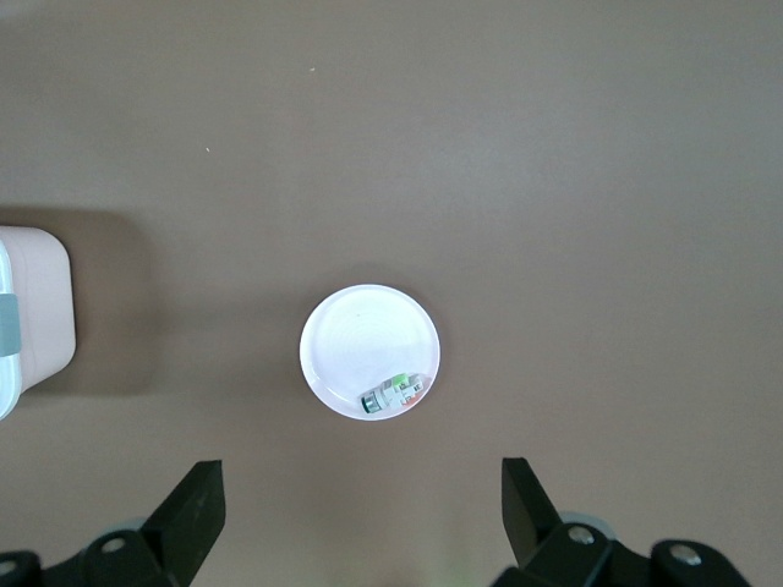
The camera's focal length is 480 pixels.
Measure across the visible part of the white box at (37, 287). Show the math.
Actual span ≈ 18.9 cm
Opposite edges: (37, 229), (37, 383)
Span in the image = 383 - 229 = 154 px
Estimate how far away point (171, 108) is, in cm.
59.4
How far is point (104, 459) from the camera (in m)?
0.670
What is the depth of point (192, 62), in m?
0.585
